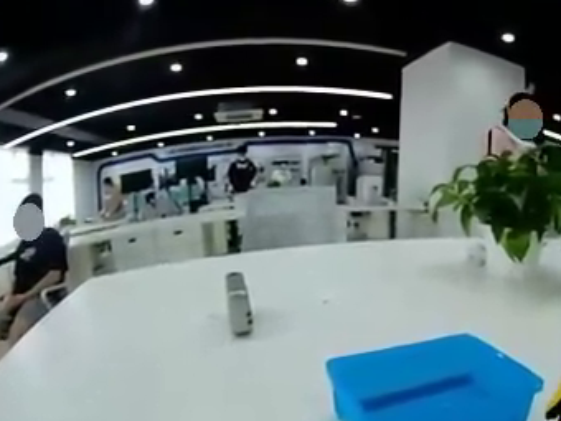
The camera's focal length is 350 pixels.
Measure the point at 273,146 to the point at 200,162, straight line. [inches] 43.5in
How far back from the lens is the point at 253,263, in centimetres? 97.7cm
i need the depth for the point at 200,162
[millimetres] 5225mm
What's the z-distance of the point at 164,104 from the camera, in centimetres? 500.5cm
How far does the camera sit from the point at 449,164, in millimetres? 2712mm
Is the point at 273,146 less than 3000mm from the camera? no
